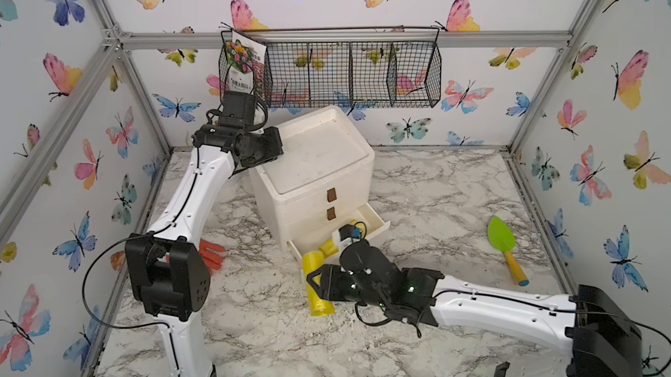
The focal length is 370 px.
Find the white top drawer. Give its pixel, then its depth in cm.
(330, 193), 85.4 cm
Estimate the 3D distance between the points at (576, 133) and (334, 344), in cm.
82.9
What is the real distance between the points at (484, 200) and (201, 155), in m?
0.853
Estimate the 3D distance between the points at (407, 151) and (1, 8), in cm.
105.6
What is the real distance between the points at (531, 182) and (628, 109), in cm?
42.8
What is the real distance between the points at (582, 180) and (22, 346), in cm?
130.3
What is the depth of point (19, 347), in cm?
68.2
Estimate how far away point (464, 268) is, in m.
0.963
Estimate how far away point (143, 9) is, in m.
0.910
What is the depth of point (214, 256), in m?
0.978
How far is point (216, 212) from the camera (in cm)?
106.7
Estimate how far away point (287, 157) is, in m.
0.894
